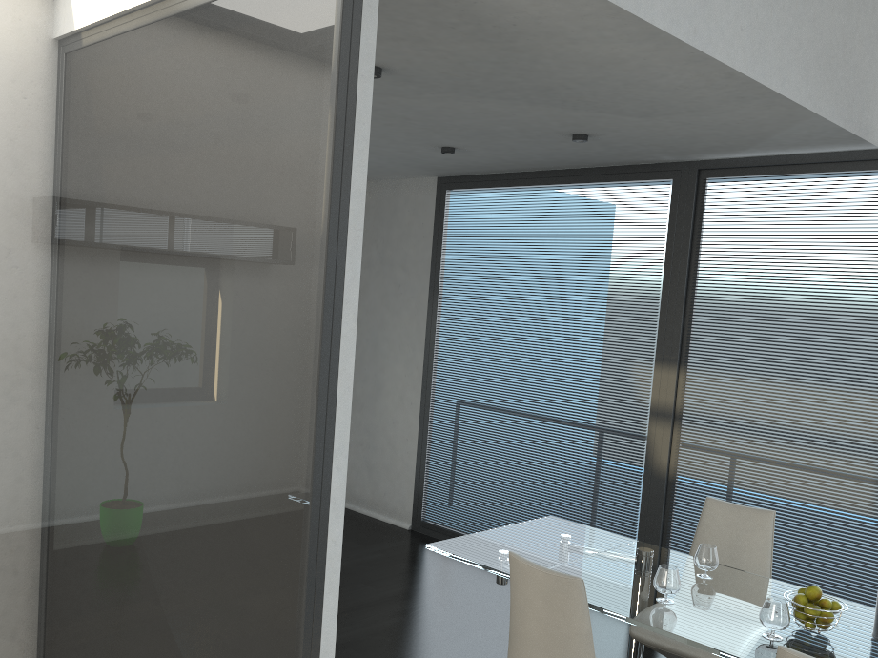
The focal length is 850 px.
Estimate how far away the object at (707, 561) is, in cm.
351.3
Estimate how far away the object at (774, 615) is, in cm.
289.8
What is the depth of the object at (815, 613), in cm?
298.9
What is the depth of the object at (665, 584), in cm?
318.2
